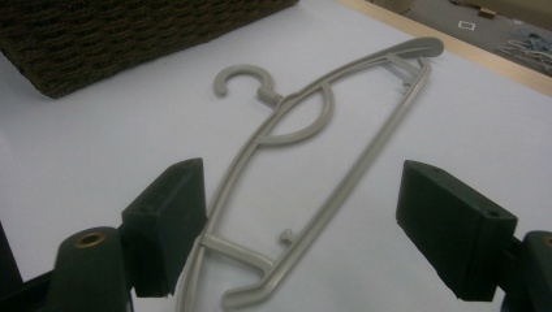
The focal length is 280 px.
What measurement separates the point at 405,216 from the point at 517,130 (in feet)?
0.922

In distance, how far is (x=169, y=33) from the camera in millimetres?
331

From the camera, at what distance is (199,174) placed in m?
0.093

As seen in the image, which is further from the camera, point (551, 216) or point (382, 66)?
point (382, 66)

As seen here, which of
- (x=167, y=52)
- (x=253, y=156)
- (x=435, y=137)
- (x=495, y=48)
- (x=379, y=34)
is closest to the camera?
(x=253, y=156)

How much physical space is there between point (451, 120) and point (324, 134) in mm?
140

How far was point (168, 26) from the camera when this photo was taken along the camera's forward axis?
328 millimetres

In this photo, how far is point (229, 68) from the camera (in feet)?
1.085

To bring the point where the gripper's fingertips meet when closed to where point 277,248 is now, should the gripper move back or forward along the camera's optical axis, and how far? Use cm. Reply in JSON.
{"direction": "forward", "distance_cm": 9.0}

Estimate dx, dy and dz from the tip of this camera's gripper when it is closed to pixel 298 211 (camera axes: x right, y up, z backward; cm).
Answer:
(0.9, -3.7, -11.0)

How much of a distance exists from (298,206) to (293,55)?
21.9 centimetres

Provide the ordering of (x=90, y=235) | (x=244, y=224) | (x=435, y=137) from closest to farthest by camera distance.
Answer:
(x=90, y=235) → (x=244, y=224) → (x=435, y=137)

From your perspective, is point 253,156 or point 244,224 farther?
point 253,156

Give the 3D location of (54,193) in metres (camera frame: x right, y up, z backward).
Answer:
(-0.176, -0.029, -0.224)

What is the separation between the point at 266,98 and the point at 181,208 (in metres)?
0.234

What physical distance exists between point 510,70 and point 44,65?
1.874 feet

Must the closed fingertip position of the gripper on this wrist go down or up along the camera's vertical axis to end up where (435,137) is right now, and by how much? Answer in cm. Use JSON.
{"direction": "up", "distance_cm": 2.5}

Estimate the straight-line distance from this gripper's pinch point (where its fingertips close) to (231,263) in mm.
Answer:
113

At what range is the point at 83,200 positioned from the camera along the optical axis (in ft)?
0.723

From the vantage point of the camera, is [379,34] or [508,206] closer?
[508,206]

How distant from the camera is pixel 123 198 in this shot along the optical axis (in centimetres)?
22.3

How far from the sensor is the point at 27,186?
226 mm

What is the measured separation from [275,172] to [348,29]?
28.2 cm

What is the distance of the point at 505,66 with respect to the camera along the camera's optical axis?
0.405 metres

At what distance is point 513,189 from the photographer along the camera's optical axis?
0.797 ft

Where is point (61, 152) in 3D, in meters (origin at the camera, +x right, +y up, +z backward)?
(-0.189, 0.003, -0.249)

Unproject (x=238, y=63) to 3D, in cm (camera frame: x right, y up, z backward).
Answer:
(-4.5, 11.4, -34.7)
